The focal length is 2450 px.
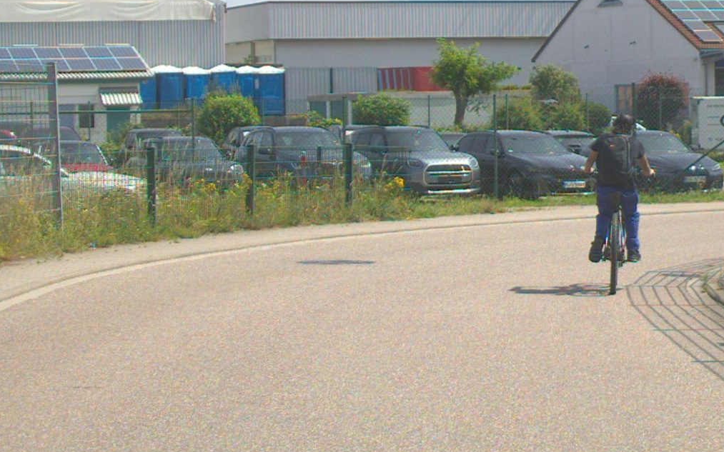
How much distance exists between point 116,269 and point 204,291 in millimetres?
3182

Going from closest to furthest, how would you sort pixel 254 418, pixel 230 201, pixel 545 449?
pixel 545 449, pixel 254 418, pixel 230 201

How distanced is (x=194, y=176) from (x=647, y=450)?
2028 cm

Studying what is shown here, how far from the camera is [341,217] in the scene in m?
33.3

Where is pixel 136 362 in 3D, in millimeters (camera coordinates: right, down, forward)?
(-1379, 829, 15100)

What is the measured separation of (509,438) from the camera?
37.8 ft

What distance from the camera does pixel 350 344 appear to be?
1632 cm

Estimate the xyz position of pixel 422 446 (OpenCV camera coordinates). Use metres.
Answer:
(0.28, 1.01, 11.27)

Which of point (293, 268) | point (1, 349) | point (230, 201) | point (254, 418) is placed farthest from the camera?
point (230, 201)

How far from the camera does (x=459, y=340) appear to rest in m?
16.8

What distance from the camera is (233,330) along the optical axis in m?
17.4

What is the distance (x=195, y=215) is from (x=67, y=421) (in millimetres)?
18454

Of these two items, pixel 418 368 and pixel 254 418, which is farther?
pixel 418 368

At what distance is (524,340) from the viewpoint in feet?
54.7

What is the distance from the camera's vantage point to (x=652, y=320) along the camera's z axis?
18479mm

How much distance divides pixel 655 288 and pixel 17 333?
23.5 ft

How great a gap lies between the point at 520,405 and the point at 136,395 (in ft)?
6.81

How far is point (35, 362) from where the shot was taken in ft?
49.5

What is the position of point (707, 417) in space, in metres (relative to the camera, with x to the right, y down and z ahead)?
(1.75, 0.97, 12.43)

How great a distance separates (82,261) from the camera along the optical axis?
2477cm

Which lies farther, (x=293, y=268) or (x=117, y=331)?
(x=293, y=268)

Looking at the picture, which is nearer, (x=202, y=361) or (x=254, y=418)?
(x=254, y=418)

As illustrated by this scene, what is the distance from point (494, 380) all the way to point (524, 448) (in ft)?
8.74
